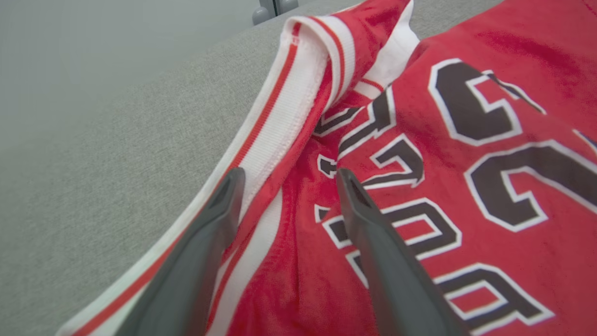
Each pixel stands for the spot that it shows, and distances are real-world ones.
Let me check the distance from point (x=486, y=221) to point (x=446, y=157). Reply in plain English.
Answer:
Around 3.2 centimeters, point to point.
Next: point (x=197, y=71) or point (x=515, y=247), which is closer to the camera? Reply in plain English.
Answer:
Point (x=515, y=247) is closer.
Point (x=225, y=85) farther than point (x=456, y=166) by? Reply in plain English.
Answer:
7.2 centimeters more distance.
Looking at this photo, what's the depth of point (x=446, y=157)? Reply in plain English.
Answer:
10.7 centimeters or so.
